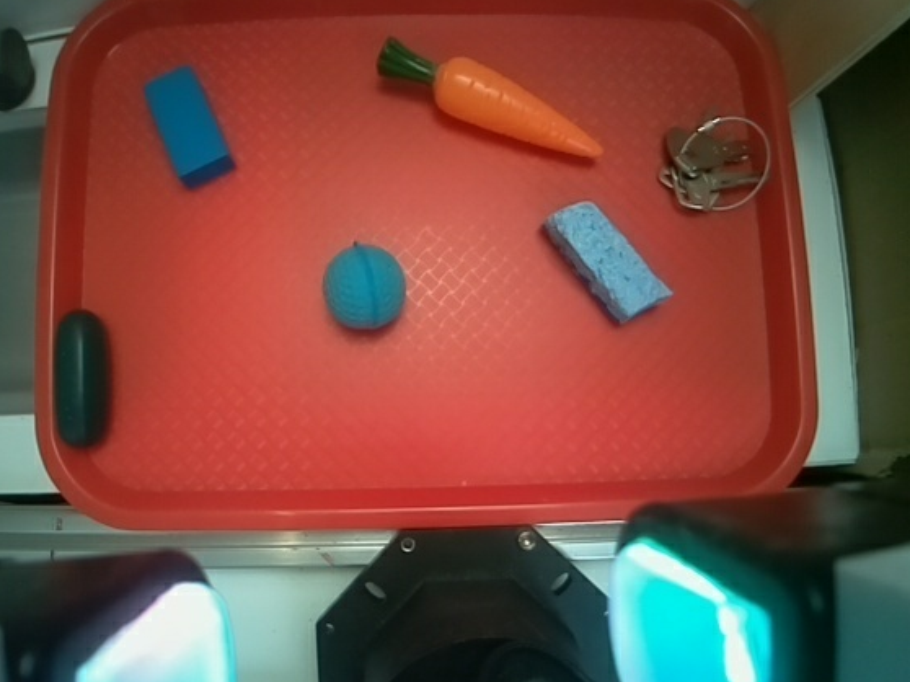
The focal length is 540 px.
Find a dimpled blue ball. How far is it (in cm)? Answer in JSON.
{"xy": [364, 286], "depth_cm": 25.3}
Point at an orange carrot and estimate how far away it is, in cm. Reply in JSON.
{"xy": [493, 98], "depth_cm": 27.1}
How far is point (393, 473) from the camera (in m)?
0.28
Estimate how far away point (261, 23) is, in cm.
28.7
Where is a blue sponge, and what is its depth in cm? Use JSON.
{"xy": [609, 261], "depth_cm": 26.8}
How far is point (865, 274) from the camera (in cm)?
28.5
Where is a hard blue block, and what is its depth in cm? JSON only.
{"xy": [189, 126], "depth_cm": 27.4}
